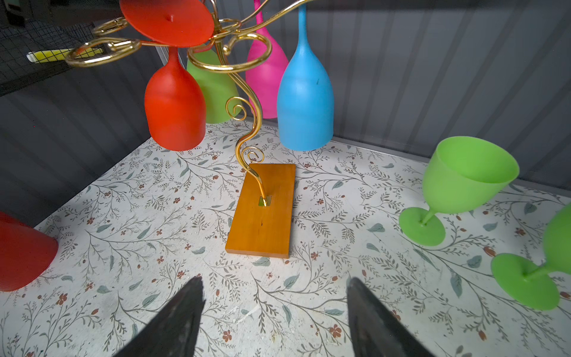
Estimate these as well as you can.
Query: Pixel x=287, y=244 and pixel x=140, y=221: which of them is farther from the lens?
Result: pixel x=140, y=221
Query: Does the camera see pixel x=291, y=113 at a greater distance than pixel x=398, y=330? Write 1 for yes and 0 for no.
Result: 1
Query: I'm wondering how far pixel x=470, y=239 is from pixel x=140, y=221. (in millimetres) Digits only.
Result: 668
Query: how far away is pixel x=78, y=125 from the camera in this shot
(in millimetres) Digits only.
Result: 552
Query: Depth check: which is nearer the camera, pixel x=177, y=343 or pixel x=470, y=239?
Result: pixel x=177, y=343
